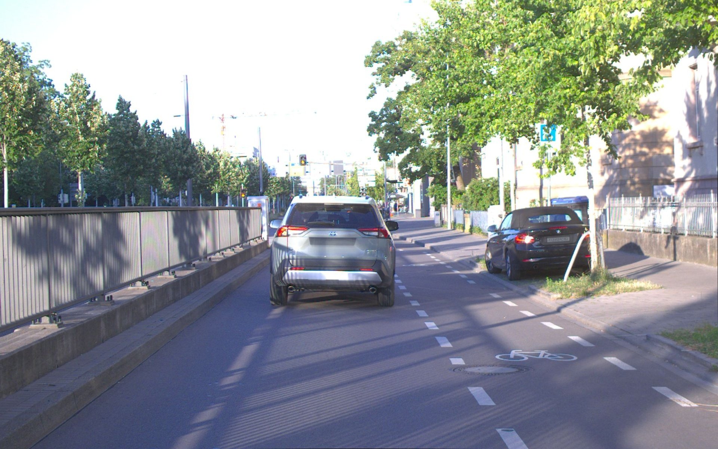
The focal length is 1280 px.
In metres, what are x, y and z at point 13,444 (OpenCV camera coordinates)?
(-1.96, 1.27, 7.33)

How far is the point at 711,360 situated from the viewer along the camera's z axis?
11.6m

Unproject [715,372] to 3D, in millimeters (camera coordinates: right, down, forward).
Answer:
(3184, 1340, 11365)

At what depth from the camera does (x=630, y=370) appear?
1167 centimetres

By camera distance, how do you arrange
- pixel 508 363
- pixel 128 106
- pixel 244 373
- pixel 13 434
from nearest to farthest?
1. pixel 13 434
2. pixel 244 373
3. pixel 508 363
4. pixel 128 106

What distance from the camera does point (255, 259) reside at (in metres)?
29.6

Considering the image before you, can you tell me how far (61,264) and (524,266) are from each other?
15295 mm

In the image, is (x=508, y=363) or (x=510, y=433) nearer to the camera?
(x=510, y=433)

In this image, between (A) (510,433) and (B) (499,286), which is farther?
(B) (499,286)

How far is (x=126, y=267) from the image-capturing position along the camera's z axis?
14.2m

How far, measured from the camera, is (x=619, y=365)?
39.6 ft

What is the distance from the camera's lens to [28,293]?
9.97 m

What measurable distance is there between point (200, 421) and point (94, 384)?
1148 mm

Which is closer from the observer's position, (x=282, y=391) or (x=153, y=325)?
(x=282, y=391)

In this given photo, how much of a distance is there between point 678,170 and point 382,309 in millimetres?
25707

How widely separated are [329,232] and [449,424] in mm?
9139

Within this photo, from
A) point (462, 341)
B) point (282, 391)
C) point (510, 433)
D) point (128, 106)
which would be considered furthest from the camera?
point (128, 106)

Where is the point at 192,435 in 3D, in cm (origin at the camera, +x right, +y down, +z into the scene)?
(-108, 140, 840)

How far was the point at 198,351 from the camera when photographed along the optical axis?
13.0 m

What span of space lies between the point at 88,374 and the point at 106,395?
30 cm

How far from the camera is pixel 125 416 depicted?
906 centimetres

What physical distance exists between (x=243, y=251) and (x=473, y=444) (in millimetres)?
20015

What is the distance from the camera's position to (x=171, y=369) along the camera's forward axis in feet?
38.2
